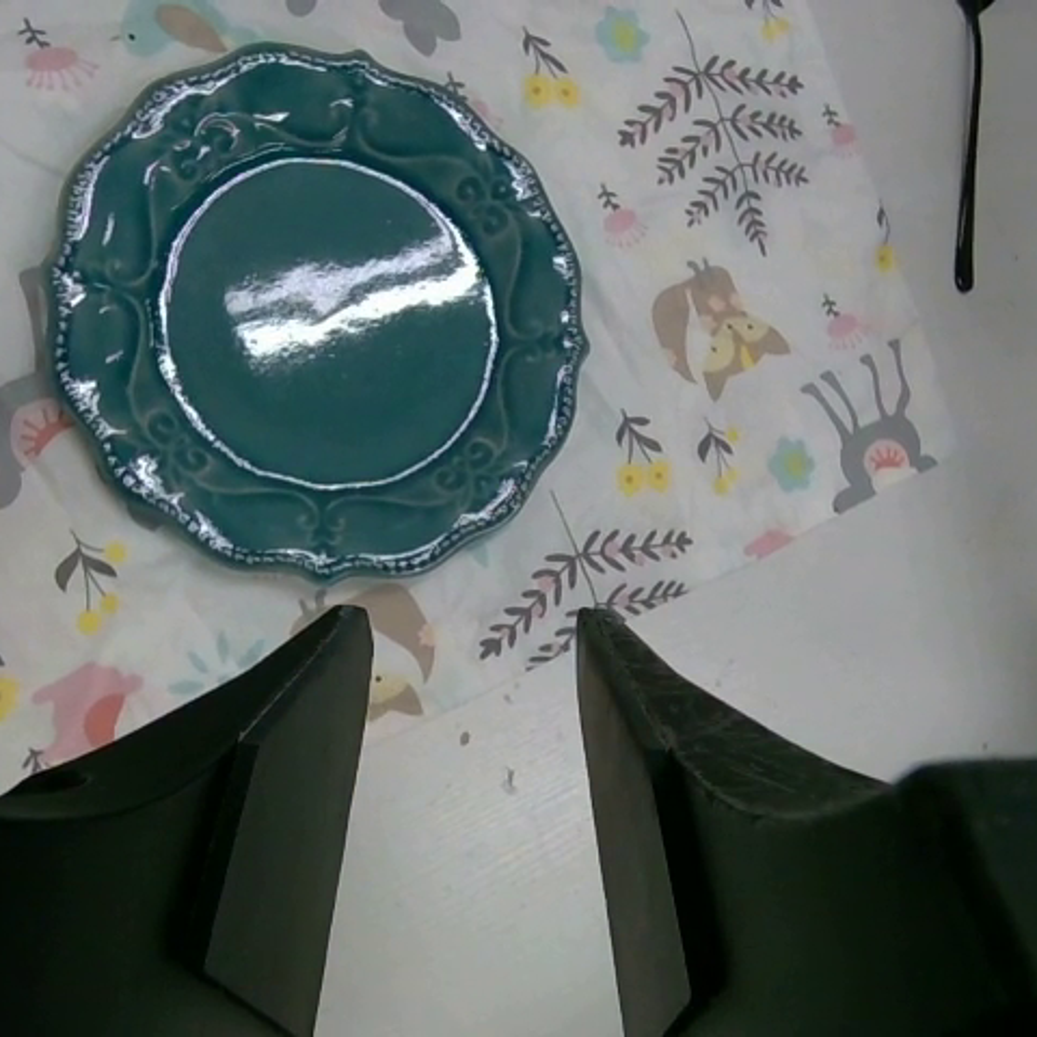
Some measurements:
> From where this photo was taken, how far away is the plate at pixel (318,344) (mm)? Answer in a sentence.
The distance from the camera to the plate at pixel (318,344) is 333 mm.
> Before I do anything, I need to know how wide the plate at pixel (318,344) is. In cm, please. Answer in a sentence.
The plate at pixel (318,344) is approximately 20.2 cm in width.
